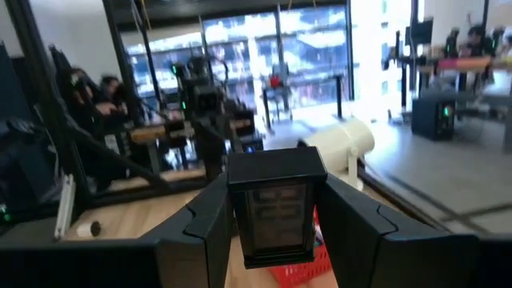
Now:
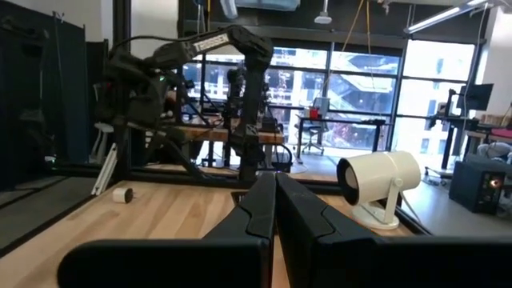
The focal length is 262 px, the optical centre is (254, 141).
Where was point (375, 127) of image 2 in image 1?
[336, 82]
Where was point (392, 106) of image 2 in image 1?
[347, 57]
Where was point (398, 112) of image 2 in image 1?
[354, 61]
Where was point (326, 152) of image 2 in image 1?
[294, 117]
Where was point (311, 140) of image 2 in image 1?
[278, 107]
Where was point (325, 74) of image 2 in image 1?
[277, 38]
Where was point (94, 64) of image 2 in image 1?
[29, 80]
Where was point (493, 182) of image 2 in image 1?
[446, 110]
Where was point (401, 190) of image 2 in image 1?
[359, 155]
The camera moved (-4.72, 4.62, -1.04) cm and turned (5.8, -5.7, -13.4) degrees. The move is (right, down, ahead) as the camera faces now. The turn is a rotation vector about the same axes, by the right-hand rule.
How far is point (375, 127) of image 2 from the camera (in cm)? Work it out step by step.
Same point in image 1: (336, 82)
Lens distortion: small
With the camera's turn undone = (336, 82) rotated by (-5.8, 5.7, 13.4) degrees = (373, 131)
Disparity in y = 131 − 127 = 4 px, too small to triangulate
Depth by eye ≈ 425.0 cm
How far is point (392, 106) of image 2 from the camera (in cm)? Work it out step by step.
Same point in image 1: (347, 57)
Lens distortion: small
With the camera's turn undone = (347, 57) rotated by (-5.8, 5.7, 13.4) degrees = (389, 109)
Disparity in x = 389 − 392 = -3 px, too small to triangulate
Depth by eye ≈ 423.5 cm
